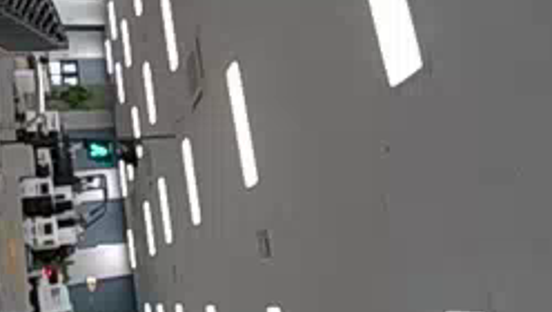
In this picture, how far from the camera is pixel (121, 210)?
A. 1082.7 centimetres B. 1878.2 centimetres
A.
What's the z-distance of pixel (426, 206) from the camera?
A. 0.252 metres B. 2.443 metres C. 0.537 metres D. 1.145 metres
B.
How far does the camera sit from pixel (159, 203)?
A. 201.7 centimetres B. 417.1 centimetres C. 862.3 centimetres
C.
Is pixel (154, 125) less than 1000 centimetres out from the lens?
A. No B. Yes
B.
